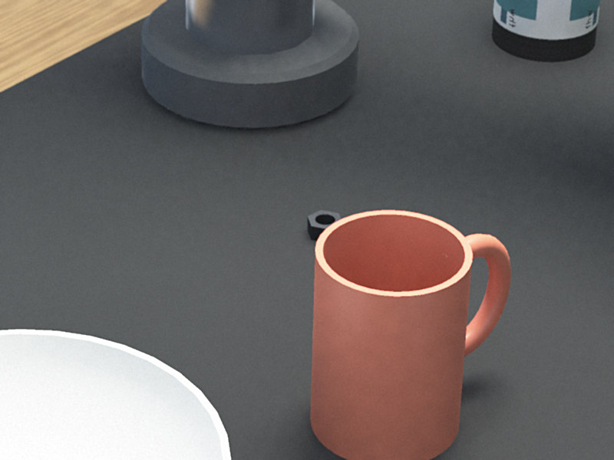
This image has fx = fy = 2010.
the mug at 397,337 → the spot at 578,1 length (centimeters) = 39.7
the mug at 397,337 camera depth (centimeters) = 82.0
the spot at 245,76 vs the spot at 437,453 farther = spot at 245,76
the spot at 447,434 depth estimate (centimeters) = 86.2
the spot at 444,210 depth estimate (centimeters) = 103.2
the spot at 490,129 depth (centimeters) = 110.4
